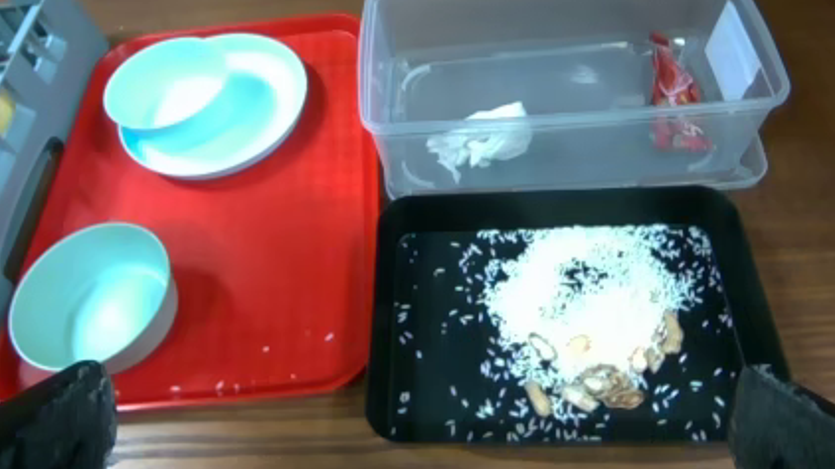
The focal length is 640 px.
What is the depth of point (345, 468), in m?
0.418
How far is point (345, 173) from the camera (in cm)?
56.7
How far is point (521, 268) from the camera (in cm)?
49.1
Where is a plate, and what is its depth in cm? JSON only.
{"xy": [266, 82], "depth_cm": 62.6}
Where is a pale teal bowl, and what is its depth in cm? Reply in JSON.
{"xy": [95, 297], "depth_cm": 50.7}
